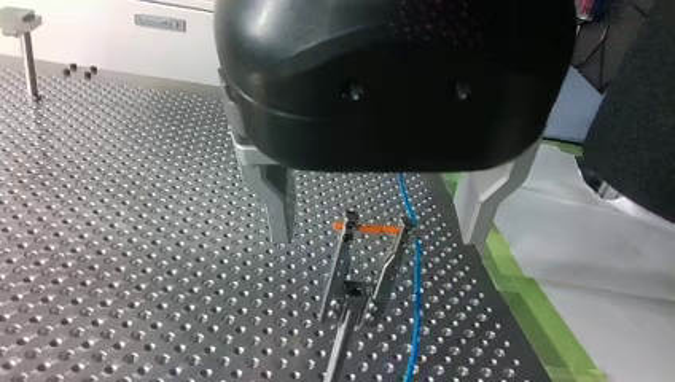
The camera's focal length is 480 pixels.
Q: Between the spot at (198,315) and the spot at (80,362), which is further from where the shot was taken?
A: spot at (198,315)
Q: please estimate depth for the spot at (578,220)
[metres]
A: 0.68
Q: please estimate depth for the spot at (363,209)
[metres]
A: 0.56
